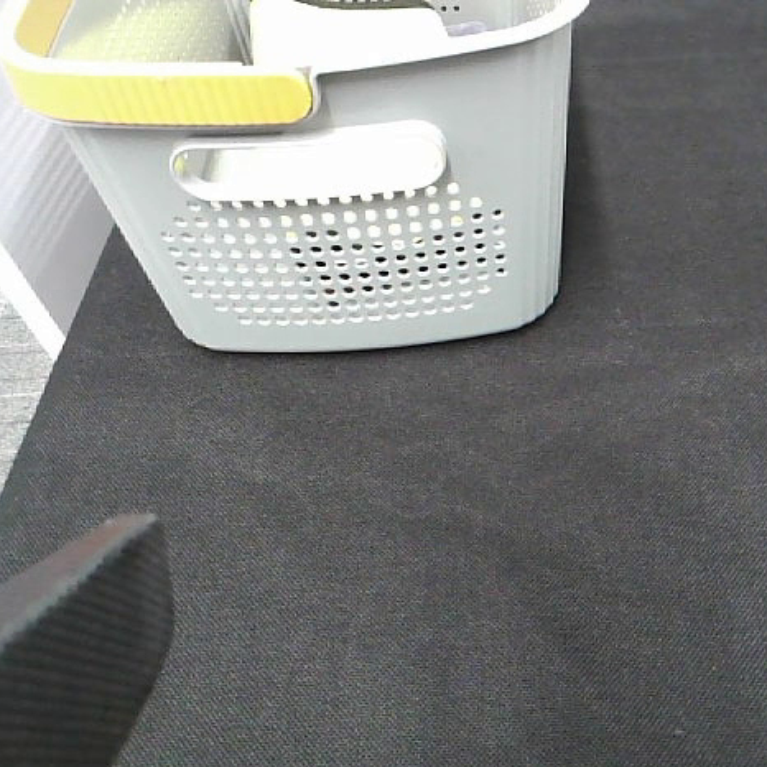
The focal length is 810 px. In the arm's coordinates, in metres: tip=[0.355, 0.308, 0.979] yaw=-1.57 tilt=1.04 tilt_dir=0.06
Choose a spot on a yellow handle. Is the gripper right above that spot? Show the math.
Yellow handle: at (157, 89)
Going straight down, the gripper lands: below the picture
Offset right in the picture ≈ -0.138 m
Offset up in the picture ≈ 0.232 m
Picture right, in the arm's axes = (cos(yaw), sin(yaw)) = (cos(-1.57), sin(-1.57)) = (0.001, -1.000)
Picture up, in the arm's axes = (-sin(yaw), cos(yaw)) = (1.000, 0.001)
Move = offset right × picture right + offset up × picture up = -0.138 × (0.001, -1.000) + 0.232 × (1.000, 0.001) = (0.232, 0.138) m
New position = tip + move = (0.355, 0.308) + (0.232, 0.138) = (0.587, 0.446) m
Distance to move = √(0.232² + 0.138²) = 0.270 m
Lined up (within 0.02 m)? 0.270 ≥ 0.02, so no
